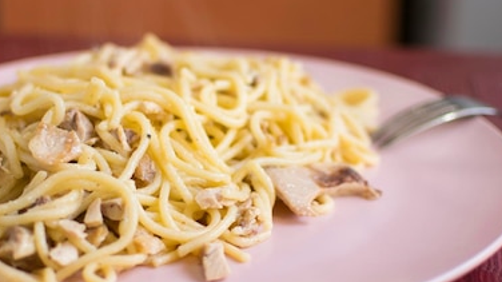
Prompt: How much does the cooked meat slice at <317, 185> measure along its longest side (inches)? Format: JSON
Response: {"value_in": 1.5}

Prompt: From this photo, how wide is the cooked meat slice at <317, 185> (inches)? Format: JSON
Response: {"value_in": 0.8}

Prompt: how far away is the cooked meat slice at <317, 185> from the camera in this shot
(in inches) Format: JSON
Response: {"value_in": 23.5}

